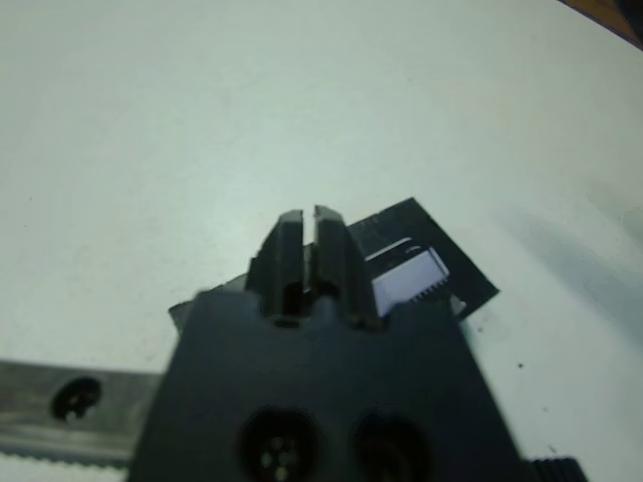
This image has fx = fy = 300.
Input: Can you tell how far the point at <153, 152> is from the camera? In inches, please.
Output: 6.0 inches
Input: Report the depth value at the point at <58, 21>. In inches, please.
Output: 8.0 inches
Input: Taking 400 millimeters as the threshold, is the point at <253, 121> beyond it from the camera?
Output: no
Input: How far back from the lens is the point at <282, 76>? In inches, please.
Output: 8.0 inches
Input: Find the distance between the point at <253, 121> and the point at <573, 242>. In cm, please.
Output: 19.4 centimeters
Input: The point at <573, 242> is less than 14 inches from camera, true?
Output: yes
